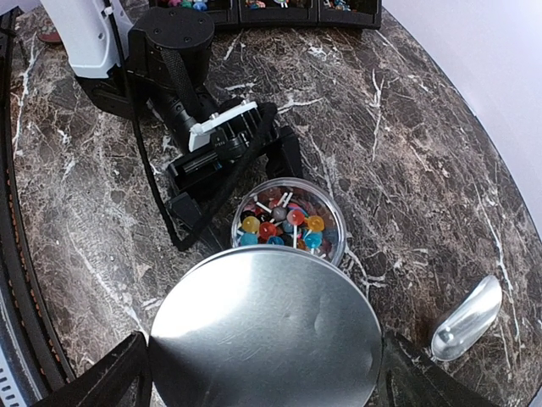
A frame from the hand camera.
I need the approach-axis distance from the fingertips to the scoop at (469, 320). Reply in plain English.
Ignoring sideways offset, the scoop at (469, 320) is ahead of the fingertips along the approach axis by 10.9 cm.
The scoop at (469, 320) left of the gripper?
No.
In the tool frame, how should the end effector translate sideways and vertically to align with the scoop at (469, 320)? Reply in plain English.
Aligning the claw with the scoop at (469, 320) in the gripper frame takes 23.0 cm to the right and 13.7 cm down.
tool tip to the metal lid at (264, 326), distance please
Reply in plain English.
Measured from the fingertips, the metal lid at (264, 326) is 1.3 cm away.
